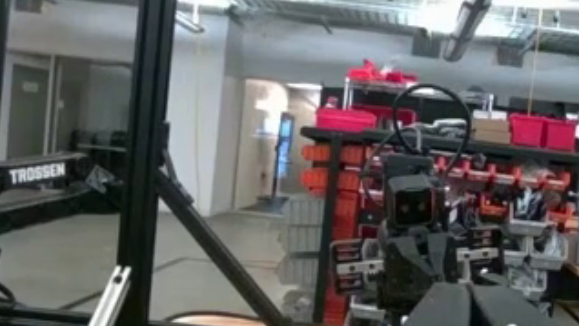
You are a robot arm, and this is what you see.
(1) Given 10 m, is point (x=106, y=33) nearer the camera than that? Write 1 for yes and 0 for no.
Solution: 1
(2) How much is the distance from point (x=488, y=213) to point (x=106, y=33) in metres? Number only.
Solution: 3.84
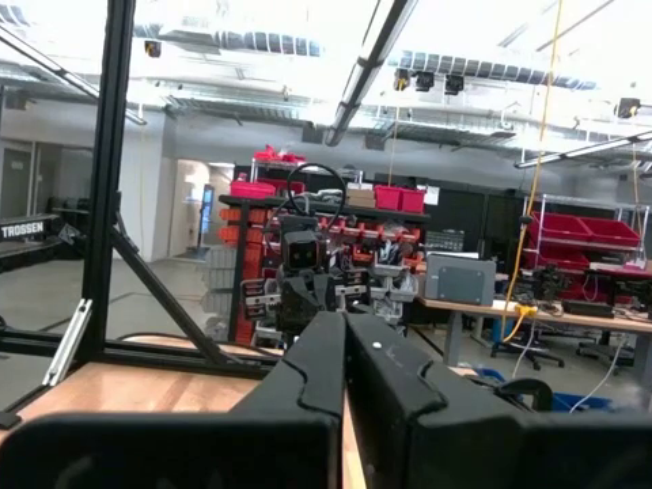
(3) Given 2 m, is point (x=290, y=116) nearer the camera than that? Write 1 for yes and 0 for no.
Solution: 0
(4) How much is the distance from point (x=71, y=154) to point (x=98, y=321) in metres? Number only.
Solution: 4.52
